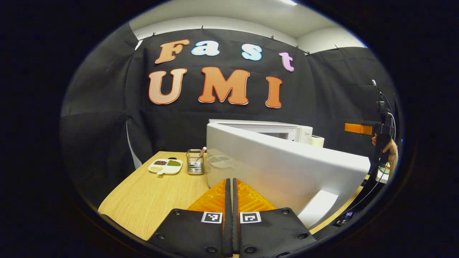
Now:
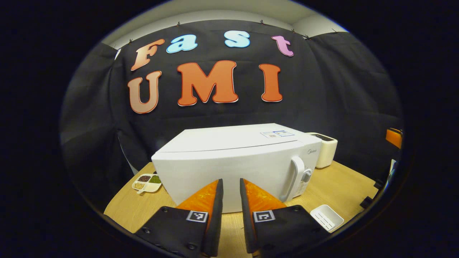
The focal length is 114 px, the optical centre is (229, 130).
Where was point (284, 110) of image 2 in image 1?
[282, 115]
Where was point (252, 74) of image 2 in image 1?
[261, 84]
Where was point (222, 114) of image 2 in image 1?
[233, 113]
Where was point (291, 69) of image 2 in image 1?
[290, 82]
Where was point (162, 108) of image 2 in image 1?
[181, 102]
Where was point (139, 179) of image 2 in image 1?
[154, 163]
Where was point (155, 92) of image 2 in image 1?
[178, 87]
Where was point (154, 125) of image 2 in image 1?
[170, 116]
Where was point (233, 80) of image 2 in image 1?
[245, 86]
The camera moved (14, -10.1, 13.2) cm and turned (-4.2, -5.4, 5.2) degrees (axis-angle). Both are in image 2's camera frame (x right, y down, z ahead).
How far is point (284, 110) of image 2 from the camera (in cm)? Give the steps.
Same point in image 1: (282, 115)
Lens distortion: too large to triangulate
Estimated depth ≈ 68.8 cm
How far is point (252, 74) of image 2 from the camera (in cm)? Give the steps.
Same point in image 1: (261, 84)
Lens distortion: too large to triangulate
Estimated depth ≈ 62.9 cm
